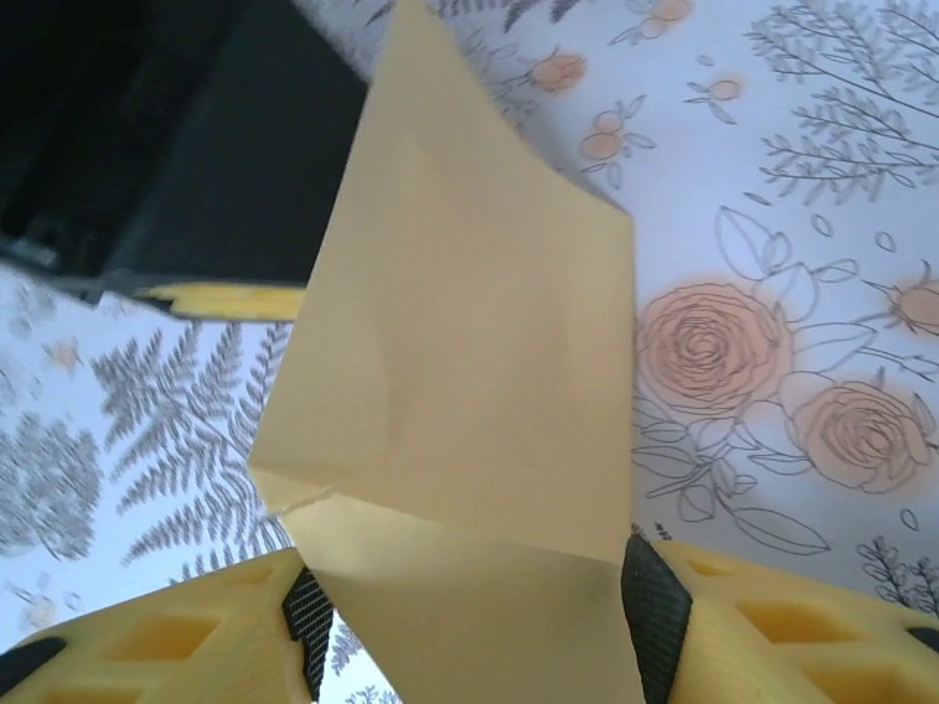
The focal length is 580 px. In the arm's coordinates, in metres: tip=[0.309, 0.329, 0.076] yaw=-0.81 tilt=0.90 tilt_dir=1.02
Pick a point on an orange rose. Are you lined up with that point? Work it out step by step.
Orange rose: pixel (712, 348)
Where the gripper would land if it went straight down: (489, 571)
Error right in the picture ≈ 0.049 m
Error up in the picture ≈ 0.057 m
Picture right, in the arm's axes = (cos(yaw), sin(yaw)) = (cos(-0.81), sin(-0.81)) = (0.689, -0.724)
Picture up, in the arm's axes = (-sin(yaw), cos(yaw)) = (0.724, 0.689)
Move = error right × picture right + error up × picture up = 0.049 × (0.689, -0.724) + 0.057 × (0.724, 0.689) = (0.075, 0.004) m
New position = tip + move = (0.309, 0.329) + (0.075, 0.004) = (0.384, 0.333) m
Length of the move = √(0.075² + 0.004²) = 0.075 m
Lined up (within 0.02 m)? 0.075 ≥ 0.02, so no
